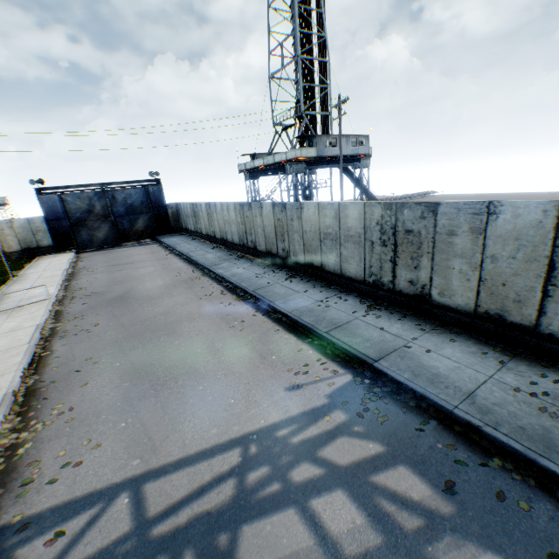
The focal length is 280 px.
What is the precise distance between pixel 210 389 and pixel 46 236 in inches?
1172

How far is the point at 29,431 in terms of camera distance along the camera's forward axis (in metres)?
6.00

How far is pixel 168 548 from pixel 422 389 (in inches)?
200

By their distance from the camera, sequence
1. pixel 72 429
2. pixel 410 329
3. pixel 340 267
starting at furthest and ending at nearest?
pixel 340 267
pixel 410 329
pixel 72 429

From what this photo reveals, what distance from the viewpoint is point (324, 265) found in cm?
1209

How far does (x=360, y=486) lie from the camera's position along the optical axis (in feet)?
14.0

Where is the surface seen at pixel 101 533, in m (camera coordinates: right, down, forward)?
(-2.56, 3.66, 4.03)

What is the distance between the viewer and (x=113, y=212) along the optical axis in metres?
29.5

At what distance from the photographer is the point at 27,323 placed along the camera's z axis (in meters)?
11.2

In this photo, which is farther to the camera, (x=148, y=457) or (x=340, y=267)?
(x=340, y=267)

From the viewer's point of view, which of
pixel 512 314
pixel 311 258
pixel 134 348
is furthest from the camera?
pixel 311 258

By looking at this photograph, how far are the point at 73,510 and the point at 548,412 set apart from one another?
26.5ft

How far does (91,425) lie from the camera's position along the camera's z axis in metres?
6.00

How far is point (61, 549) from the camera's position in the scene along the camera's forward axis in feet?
12.8

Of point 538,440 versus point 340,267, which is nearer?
point 538,440

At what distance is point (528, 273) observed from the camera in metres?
6.14

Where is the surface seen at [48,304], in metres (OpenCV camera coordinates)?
(-10.89, 1.17, 13.18)

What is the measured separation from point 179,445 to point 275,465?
192 cm

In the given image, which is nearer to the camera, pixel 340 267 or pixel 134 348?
pixel 134 348

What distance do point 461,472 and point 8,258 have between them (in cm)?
3551

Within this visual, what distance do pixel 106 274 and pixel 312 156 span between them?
1934cm

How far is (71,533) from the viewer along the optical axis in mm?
4070

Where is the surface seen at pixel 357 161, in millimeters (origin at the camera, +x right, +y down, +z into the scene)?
(8504, -12875, 30406)
